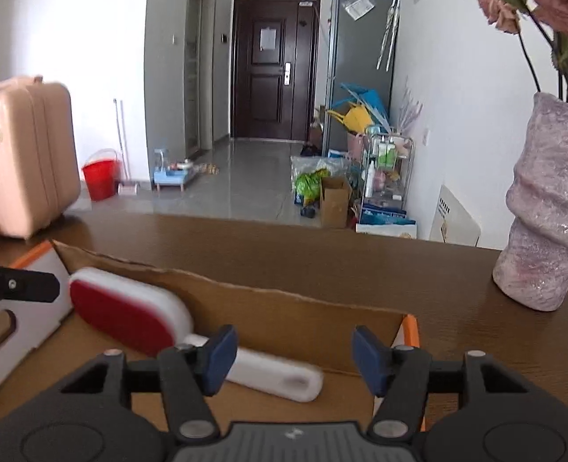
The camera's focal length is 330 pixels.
lens-to-pixel (43, 156) distance:
15 inches
the lilac vase camera range:
10 inches
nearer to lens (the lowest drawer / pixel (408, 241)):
lowest drawer not visible
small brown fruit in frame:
no
